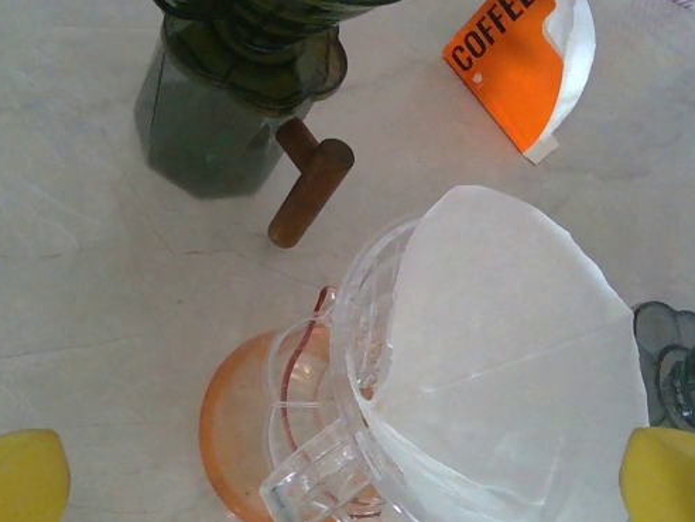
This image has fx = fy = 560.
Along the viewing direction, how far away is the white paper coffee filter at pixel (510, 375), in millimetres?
approx. 194 millimetres
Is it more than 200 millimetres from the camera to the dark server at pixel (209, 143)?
yes
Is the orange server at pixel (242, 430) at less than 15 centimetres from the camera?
no
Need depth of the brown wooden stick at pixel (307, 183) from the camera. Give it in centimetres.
approx. 28.0 centimetres
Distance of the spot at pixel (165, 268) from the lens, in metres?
approx. 0.305 metres
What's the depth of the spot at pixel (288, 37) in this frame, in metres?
approx. 0.242 metres
